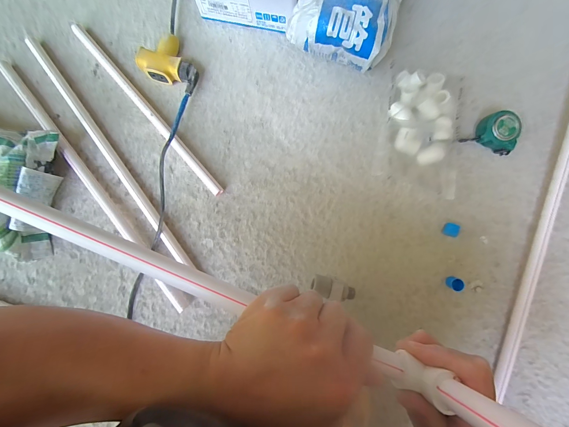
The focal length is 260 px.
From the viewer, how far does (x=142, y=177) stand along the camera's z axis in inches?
20.03

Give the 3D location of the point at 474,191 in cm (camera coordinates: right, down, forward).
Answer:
(36.4, -4.2, 49.0)

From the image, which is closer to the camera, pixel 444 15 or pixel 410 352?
pixel 410 352

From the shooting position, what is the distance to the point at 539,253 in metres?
0.449

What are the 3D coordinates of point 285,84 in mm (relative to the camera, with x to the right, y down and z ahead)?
(1, -260, 516)

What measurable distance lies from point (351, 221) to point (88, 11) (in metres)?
0.685

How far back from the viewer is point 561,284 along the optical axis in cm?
47.3

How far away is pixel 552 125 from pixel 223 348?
688 mm

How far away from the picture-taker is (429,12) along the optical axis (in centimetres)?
52.3

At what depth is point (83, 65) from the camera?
0.518 meters

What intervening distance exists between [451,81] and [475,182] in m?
0.200

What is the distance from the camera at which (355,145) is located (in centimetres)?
50.1

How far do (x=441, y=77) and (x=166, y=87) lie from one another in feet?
1.745

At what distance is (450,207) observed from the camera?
486 millimetres

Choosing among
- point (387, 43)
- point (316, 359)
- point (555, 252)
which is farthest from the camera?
point (555, 252)

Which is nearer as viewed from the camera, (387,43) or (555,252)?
(387,43)

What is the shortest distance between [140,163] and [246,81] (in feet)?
0.888

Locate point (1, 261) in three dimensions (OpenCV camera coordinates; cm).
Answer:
(-55.7, 9.4, 50.3)

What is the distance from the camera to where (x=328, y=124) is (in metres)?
0.505

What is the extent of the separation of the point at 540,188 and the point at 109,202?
0.821 m

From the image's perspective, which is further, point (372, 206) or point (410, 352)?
point (372, 206)

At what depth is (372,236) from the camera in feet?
1.602

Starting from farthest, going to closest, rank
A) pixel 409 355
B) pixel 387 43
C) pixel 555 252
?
pixel 555 252 → pixel 387 43 → pixel 409 355
